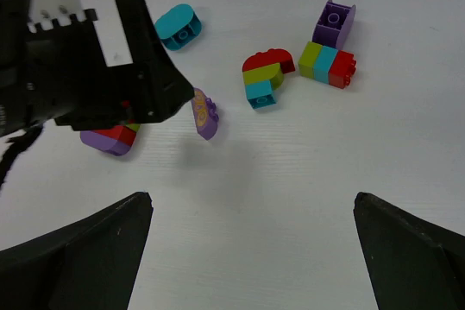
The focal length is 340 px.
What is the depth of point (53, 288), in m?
0.08
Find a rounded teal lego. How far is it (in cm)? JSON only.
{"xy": [179, 24], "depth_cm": 46.0}
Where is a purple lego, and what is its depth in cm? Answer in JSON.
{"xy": [333, 28], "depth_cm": 40.3}
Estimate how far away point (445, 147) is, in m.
0.37
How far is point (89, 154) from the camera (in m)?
0.48
